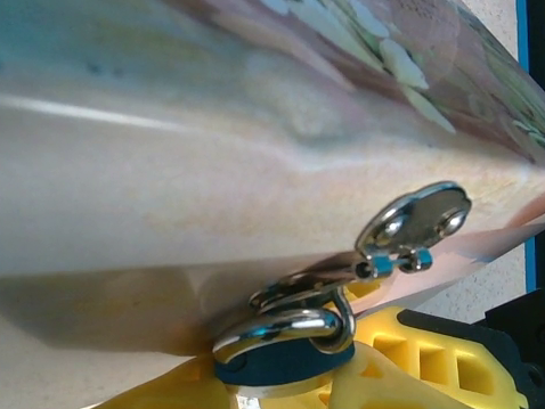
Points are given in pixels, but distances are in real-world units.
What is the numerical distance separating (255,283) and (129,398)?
2.7 centimetres

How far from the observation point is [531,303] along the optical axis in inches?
5.78

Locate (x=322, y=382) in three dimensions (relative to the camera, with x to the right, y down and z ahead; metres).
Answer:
(0.009, 0.032, 0.079)

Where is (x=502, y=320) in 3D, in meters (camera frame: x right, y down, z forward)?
(0.080, 0.041, 0.152)

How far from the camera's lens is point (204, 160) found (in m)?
0.050

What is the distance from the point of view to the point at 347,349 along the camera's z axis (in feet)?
0.271

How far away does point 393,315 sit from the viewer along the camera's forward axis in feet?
0.407

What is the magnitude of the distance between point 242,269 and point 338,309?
0.067ft

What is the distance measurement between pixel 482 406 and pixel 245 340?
0.244ft

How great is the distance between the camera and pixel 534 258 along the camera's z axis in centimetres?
57.5

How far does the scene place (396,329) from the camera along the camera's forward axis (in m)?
0.121

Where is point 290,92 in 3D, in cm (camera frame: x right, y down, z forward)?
(0.2, -1.4, 5.7)

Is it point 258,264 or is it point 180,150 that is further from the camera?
point 258,264

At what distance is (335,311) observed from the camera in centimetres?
7.8

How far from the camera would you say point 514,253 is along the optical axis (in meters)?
0.513

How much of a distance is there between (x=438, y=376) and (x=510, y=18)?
565 mm

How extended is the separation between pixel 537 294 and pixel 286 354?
4.37 inches

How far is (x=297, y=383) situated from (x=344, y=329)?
12mm

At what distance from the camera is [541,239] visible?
58.5 cm
